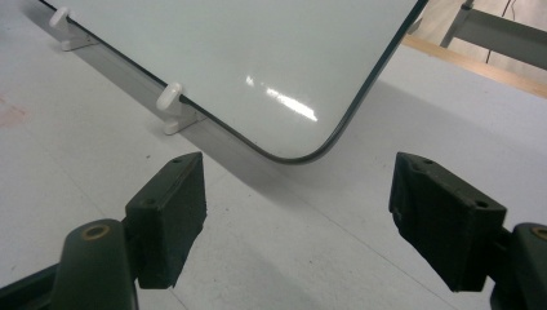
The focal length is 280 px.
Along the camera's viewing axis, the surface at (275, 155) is 0.172m out.
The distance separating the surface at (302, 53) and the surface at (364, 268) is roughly 0.135m.
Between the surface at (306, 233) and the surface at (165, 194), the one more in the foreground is the surface at (165, 194).
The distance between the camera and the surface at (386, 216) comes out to 0.188m.
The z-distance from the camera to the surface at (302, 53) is 0.176m.
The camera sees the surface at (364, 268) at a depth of 0.163m.
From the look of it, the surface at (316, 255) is 0.165m from the camera.
